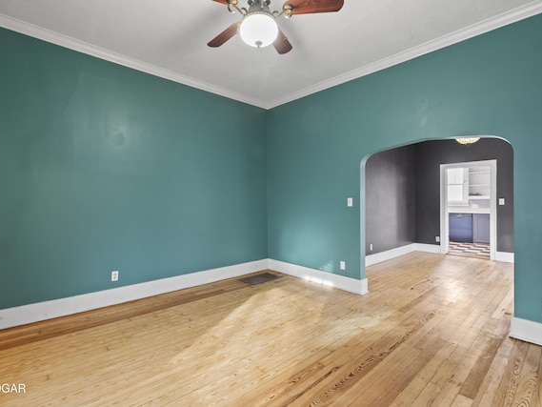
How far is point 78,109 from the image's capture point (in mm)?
3050

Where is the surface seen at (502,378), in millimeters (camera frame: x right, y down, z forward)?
(1685, 1281, 2051)

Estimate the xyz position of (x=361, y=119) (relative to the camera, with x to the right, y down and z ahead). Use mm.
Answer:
(1253, -1168, 3824)

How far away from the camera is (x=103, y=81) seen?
3.22 meters

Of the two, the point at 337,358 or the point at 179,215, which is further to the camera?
the point at 179,215

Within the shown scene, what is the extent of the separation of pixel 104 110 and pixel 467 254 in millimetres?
7764

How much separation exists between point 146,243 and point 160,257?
0.95ft

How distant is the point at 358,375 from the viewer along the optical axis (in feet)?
6.76

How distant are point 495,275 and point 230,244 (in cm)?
450

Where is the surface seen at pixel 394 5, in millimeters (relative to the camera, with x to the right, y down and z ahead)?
(1131, -1819, 2532)

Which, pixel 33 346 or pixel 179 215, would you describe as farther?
pixel 179 215

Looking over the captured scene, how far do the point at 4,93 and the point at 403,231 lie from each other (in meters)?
7.43

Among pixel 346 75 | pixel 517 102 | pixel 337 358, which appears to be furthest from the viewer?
pixel 346 75

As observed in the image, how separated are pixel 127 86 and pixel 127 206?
1559mm

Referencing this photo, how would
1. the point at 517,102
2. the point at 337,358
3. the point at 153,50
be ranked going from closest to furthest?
the point at 337,358 < the point at 517,102 < the point at 153,50

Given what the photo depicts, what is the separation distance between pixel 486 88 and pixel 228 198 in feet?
11.6

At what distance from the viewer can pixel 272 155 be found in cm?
504

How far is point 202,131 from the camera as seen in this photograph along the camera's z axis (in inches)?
164

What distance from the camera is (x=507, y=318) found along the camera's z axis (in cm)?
306

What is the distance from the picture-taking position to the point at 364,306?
3396 millimetres

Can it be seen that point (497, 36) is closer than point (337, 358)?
No

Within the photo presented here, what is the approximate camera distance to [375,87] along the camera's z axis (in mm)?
3678

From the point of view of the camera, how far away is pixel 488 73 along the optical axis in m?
2.84
